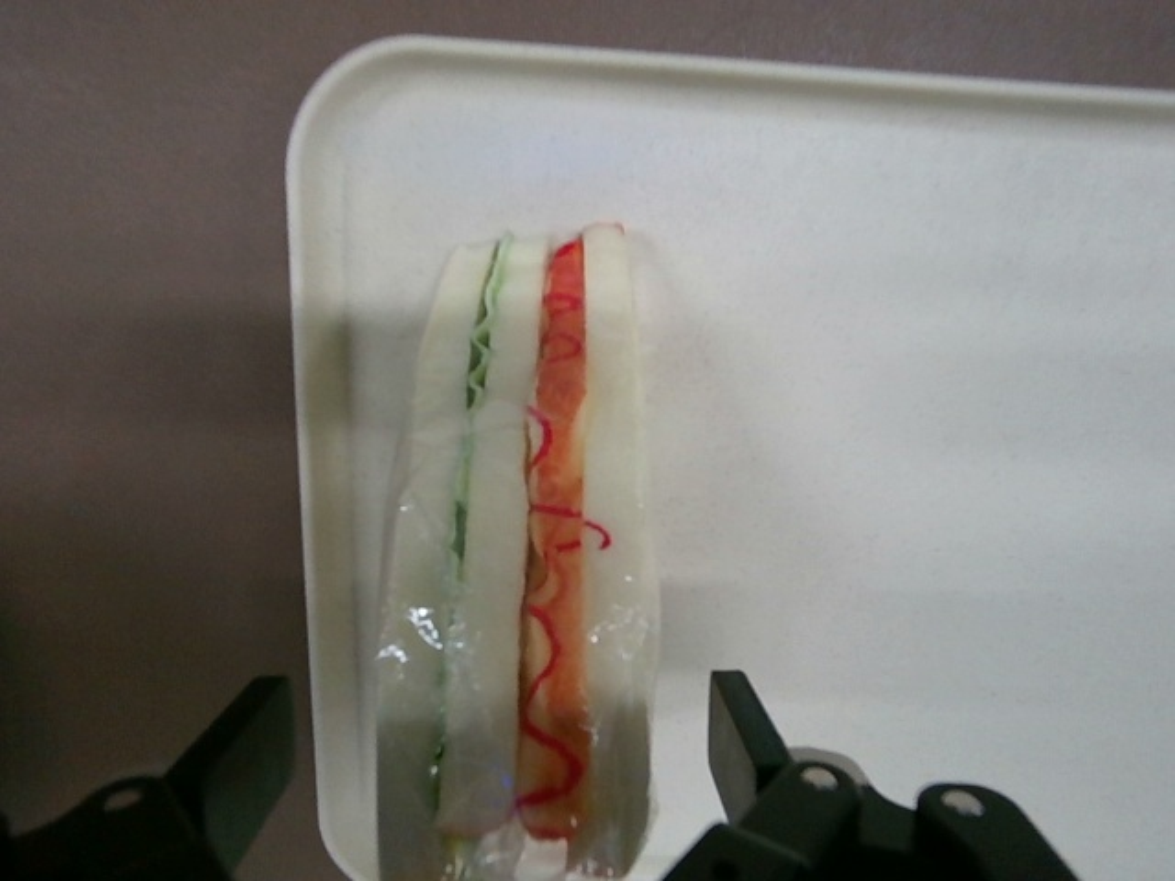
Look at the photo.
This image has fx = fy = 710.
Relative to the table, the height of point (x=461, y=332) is 35 millimetres.
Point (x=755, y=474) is 0 millimetres above the table.
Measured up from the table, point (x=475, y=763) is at 99 millimetres.
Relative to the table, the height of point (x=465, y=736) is 97 millimetres.
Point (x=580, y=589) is 81 millimetres above the table.
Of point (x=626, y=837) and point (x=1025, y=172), point (x=1025, y=172) is lower.
